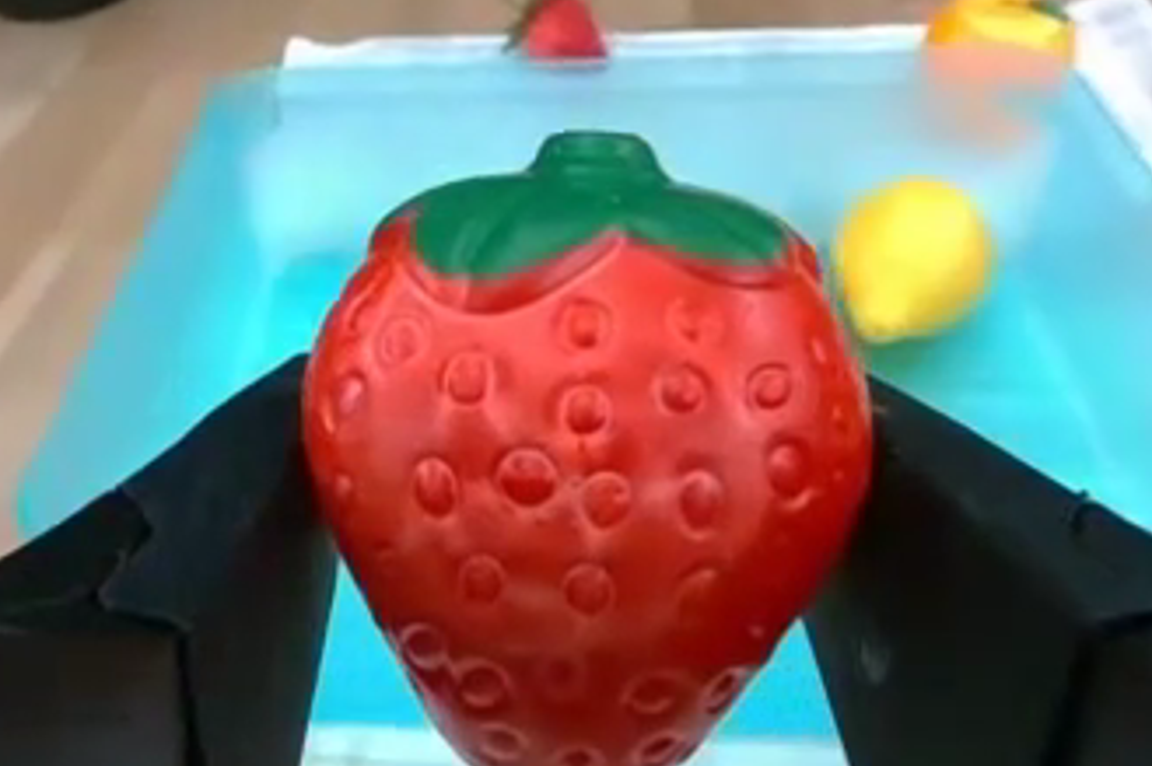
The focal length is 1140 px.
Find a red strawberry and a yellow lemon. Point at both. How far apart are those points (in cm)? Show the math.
Red strawberry: at (586, 410), depth ≈ 6.9 cm
Yellow lemon: at (915, 253), depth ≈ 30.9 cm
Difference in the image plane ≈ 11.7 cm
Depth difference = 30.9 - 6.9 = 24.0 cm
Distance = √(difference in the image plane² + depth difference²) = √(11.7² + 24.0²) = 26.7 cm
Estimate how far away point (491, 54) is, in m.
0.506
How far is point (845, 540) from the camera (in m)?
0.079
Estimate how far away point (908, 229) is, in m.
0.313
